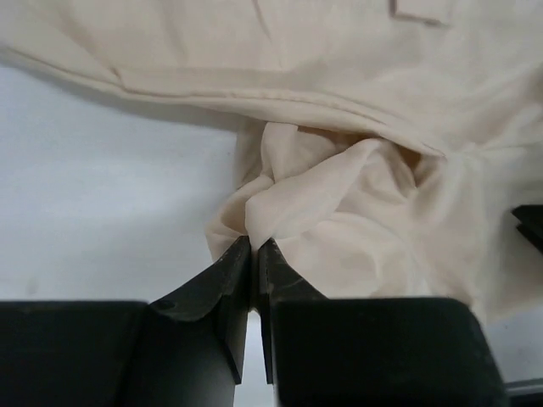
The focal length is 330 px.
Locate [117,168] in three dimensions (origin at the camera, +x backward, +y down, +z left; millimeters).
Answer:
(-288, -35, 136)

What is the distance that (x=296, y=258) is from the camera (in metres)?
0.24

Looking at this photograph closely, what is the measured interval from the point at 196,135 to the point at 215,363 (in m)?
0.26

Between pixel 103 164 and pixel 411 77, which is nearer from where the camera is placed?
pixel 103 164

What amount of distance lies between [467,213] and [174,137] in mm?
304

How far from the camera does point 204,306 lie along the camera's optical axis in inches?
2.88

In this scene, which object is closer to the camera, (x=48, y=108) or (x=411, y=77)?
(x=48, y=108)

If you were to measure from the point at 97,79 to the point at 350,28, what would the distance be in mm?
229

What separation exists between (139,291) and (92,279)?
0.04m

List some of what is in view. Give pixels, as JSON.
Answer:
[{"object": "trousers", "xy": [338, 213]}]

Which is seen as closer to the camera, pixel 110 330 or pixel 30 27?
pixel 110 330

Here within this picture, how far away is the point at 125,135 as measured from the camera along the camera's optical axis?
0.938ft

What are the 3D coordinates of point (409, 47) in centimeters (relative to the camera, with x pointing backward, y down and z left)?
(-31.8, -15.6, -13.1)

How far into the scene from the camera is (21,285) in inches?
11.29

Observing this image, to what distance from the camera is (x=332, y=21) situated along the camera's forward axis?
304 mm

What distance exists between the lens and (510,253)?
1.199ft

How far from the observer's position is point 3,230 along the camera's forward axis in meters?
0.28

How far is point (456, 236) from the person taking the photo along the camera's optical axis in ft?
1.14
